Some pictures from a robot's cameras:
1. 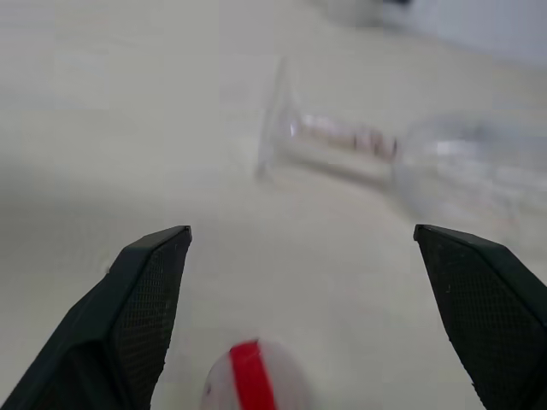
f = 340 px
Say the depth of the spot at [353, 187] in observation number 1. approximately 0.221 meters
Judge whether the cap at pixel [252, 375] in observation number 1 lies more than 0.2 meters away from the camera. no
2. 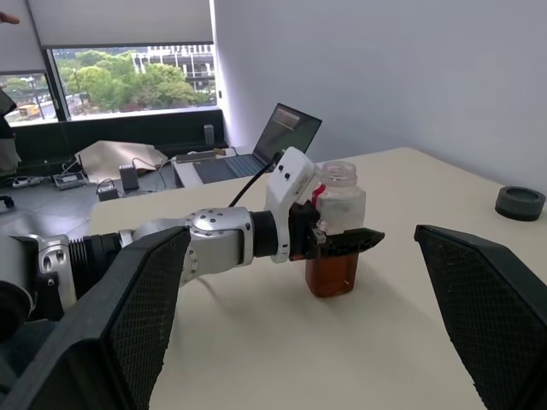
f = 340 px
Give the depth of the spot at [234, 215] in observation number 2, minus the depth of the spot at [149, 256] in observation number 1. 0.265 meters
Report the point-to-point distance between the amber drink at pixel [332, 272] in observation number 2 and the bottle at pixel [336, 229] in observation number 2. approximately 0.054 meters
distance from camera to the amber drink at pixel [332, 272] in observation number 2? approximately 0.363 meters
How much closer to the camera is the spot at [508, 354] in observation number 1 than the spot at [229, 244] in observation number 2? 0.255 meters
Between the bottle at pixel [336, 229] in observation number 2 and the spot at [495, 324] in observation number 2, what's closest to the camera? the spot at [495, 324] in observation number 2
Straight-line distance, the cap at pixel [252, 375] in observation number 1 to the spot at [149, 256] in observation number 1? approximately 0.069 meters
